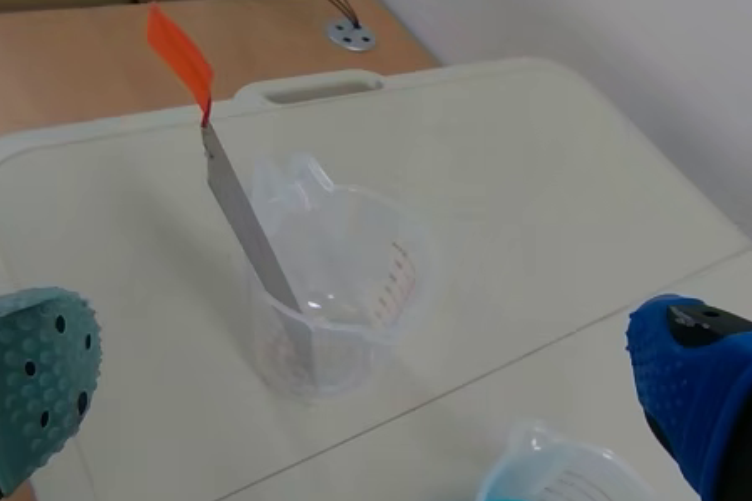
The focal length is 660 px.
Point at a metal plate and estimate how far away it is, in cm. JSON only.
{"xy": [354, 37], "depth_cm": 95.9}
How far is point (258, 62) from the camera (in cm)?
87.0
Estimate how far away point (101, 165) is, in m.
0.408
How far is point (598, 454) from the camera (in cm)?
28.9
